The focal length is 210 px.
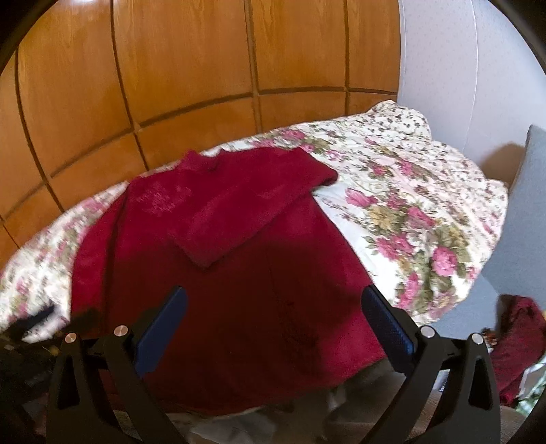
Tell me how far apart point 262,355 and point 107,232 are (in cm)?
33.9

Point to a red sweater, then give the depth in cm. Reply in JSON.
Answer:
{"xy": [218, 273], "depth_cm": 24.6}

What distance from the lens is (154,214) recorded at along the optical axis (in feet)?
1.096

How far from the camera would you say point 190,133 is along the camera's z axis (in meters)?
0.558

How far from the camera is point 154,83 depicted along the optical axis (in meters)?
0.408

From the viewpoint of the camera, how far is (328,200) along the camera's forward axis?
13.73 inches

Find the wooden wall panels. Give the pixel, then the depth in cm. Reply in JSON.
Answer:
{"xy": [171, 68], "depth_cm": 40.3}

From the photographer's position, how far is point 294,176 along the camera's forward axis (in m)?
0.370

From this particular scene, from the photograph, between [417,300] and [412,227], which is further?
[412,227]

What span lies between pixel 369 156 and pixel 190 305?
522 millimetres

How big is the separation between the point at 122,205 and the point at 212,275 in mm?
286

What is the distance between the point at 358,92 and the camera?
692mm

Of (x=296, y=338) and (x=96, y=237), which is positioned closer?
(x=296, y=338)

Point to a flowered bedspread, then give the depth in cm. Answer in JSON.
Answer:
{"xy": [410, 212], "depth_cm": 32.0}

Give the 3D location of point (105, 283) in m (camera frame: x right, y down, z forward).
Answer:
(-0.246, 0.081, 0.228)

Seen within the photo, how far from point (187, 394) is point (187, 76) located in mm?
679

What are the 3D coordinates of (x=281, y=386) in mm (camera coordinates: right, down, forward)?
(8, 153, 161)

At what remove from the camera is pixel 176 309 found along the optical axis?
91 mm

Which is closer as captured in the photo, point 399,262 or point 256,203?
point 399,262

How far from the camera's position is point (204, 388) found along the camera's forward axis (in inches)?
6.10
